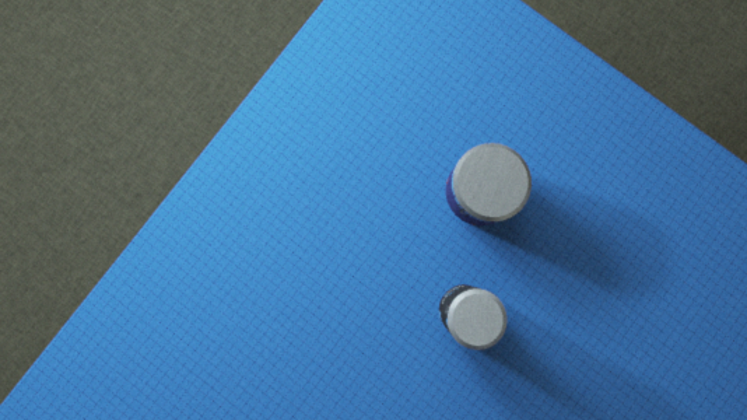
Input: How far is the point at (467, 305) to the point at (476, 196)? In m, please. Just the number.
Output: 0.10
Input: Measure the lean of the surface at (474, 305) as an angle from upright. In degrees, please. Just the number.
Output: 90
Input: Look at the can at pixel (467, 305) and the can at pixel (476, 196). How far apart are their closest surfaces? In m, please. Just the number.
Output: 0.06
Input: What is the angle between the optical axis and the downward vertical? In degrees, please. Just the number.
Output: 4
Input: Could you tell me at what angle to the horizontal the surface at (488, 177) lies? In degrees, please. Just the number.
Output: 0
